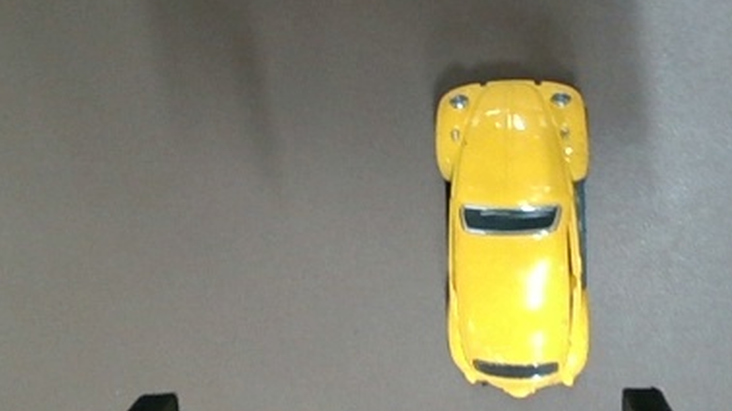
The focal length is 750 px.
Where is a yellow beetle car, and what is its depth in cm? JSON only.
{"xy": [512, 138], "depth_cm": 20.2}
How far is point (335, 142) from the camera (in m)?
0.246
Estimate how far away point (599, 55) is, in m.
0.230
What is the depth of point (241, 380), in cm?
26.9
